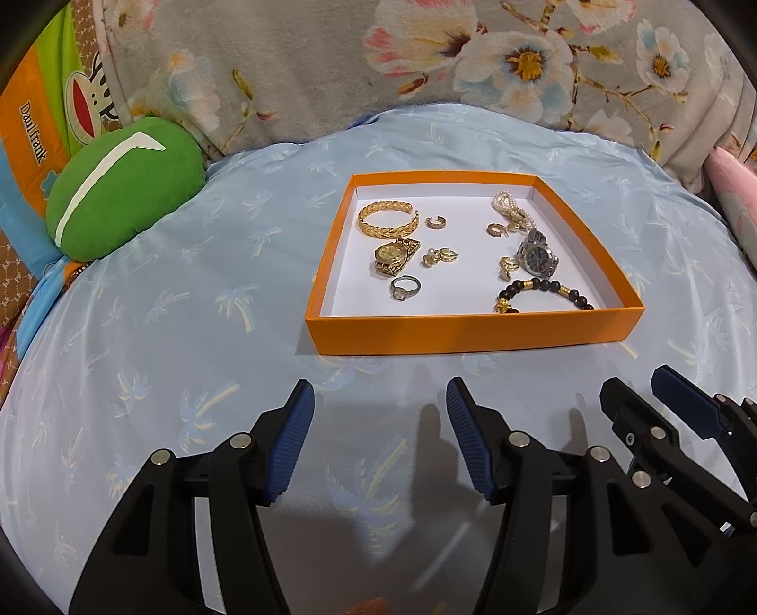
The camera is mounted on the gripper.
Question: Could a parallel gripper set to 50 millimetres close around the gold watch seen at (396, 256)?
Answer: Yes.

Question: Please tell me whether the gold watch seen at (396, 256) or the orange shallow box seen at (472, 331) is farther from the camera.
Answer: gold watch

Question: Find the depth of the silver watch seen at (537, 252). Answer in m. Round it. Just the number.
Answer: 0.19

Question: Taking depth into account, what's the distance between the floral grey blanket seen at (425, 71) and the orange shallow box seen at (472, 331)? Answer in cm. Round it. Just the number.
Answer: 44

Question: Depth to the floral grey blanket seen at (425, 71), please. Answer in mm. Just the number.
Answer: 345

